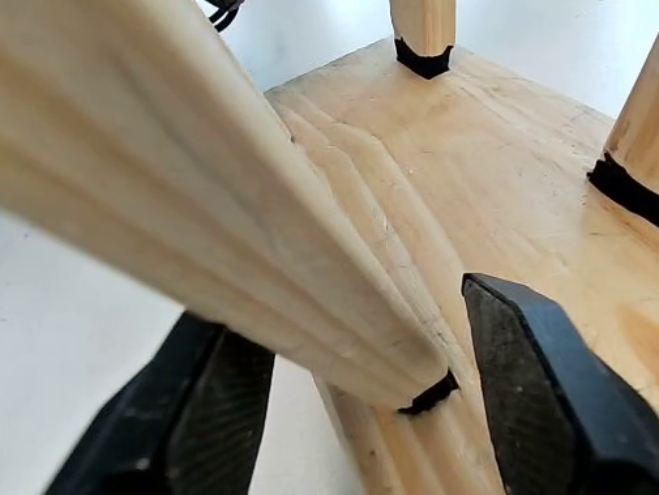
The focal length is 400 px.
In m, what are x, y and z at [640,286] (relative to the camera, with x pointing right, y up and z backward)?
(0.094, -0.012, -0.111)

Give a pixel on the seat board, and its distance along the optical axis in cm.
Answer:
(503, 195), 15.2 cm

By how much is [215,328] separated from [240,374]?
0.41 inches

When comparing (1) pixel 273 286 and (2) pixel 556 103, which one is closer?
(1) pixel 273 286

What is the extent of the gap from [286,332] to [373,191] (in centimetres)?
12.1

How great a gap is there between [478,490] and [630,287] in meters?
0.07

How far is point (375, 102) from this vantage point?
0.23 metres

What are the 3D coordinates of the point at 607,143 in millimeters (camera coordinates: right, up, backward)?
(106, 40, -144)

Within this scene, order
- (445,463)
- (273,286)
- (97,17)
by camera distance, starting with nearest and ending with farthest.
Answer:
(97,17) < (273,286) < (445,463)

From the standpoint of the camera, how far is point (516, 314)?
6.6 centimetres

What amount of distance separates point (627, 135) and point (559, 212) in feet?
0.11

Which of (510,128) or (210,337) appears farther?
(510,128)

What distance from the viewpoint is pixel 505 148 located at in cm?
17.2

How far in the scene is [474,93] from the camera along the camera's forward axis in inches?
8.37

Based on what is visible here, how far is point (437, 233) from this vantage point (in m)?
0.15

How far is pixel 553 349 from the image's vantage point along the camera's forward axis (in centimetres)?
5.8

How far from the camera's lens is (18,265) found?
24.6 centimetres

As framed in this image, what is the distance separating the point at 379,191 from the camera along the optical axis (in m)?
0.18
